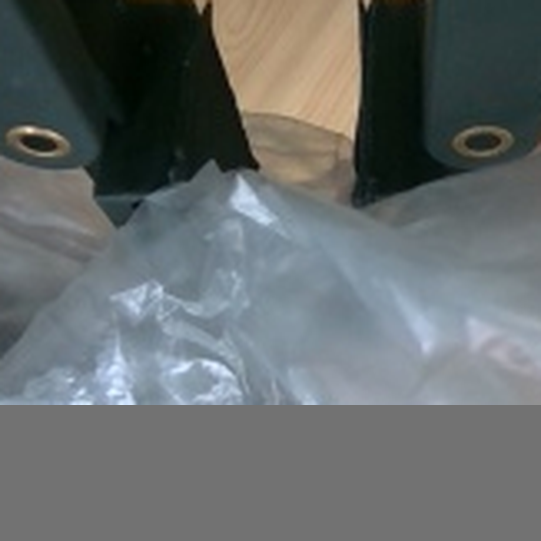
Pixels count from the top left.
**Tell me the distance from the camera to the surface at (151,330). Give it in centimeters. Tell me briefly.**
Close to 8.2 cm.

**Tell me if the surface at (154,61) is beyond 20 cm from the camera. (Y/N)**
N

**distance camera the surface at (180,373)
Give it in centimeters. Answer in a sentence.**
I'd estimate 8.2 cm.

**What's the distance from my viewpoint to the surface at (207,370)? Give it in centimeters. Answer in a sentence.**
I'd estimate 8.1 cm.

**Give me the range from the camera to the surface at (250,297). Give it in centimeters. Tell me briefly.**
About 7.8 cm.

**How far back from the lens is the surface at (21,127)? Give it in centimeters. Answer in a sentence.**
It's 7.3 cm away.

